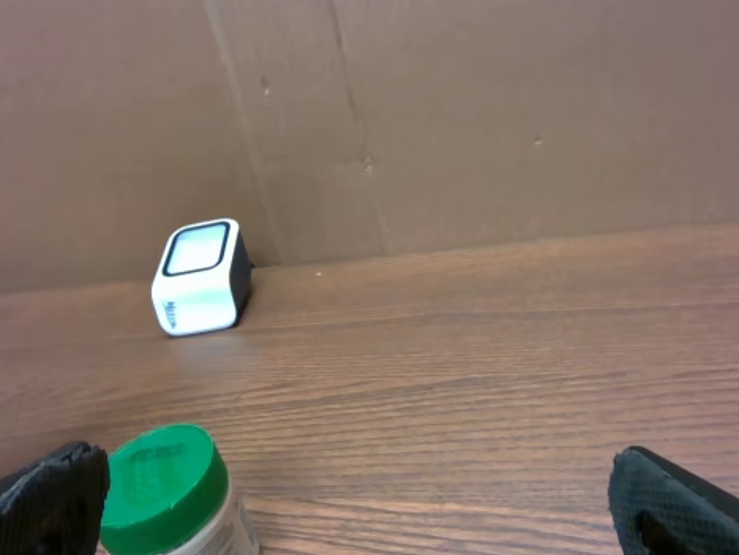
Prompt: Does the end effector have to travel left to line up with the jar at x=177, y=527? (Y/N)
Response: Y.

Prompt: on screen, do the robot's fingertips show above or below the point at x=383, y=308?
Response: The robot's fingertips appear below the point at x=383, y=308 in the camera image.

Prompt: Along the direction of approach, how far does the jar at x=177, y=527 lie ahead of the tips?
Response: Close to 9.5 centimeters.

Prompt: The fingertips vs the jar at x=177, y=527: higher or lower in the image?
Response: The fingertips are higher in the image.

